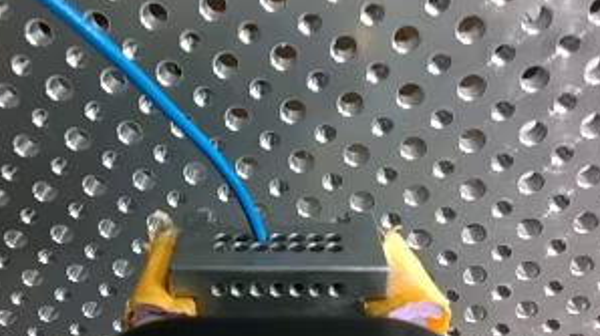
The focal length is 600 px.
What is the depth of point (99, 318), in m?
0.27
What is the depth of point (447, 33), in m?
0.20
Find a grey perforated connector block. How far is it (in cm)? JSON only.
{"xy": [309, 272], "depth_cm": 11.2}
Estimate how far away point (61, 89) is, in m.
0.22
